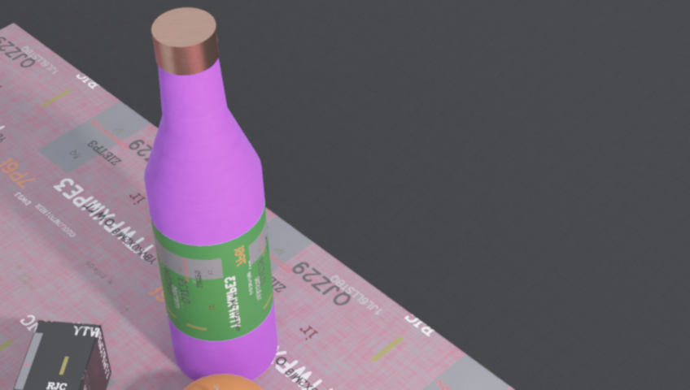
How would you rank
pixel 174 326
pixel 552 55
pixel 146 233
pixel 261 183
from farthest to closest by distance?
1. pixel 552 55
2. pixel 146 233
3. pixel 174 326
4. pixel 261 183

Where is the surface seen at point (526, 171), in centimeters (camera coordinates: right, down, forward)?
(26.0, -3.3, 208.3)

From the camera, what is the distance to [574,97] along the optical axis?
2.196m

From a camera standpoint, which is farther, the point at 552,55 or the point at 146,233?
the point at 552,55

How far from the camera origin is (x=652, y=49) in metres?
2.275

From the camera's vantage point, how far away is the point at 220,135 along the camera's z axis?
2.333ft

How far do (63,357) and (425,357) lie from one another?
0.203 meters

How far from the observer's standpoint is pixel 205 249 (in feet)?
2.429

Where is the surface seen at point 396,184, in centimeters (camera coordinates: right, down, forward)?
(7.3, -1.4, 207.1)

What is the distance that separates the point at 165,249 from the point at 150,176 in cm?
4.3

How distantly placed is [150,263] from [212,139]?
0.200 m

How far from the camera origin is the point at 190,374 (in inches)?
32.31

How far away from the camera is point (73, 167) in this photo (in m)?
0.953

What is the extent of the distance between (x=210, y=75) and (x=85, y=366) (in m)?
0.188

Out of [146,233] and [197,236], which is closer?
[197,236]

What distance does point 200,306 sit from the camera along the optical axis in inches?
30.39

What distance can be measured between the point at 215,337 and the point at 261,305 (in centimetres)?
3.0

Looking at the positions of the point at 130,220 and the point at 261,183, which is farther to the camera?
the point at 130,220

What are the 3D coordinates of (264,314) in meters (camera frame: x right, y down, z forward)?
(-0.044, 0.065, 0.798)

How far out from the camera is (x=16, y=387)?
0.768 m

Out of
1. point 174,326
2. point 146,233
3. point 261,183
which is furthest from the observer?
point 146,233

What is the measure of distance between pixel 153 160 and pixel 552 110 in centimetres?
150.8

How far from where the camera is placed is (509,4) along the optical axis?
2.368 metres
